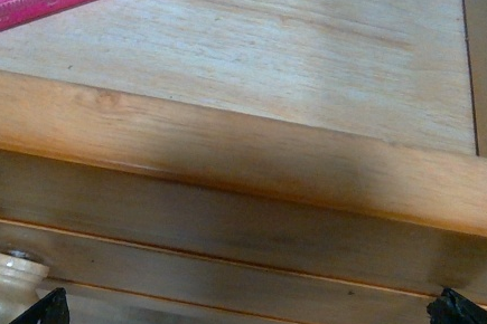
In a vertically flipped version of this photo, is the round knob at (5,292) on the left or right? Answer: Left.
In the unaltered camera image, is the round knob at (5,292) to the left or right of the gripper? Answer: Left.
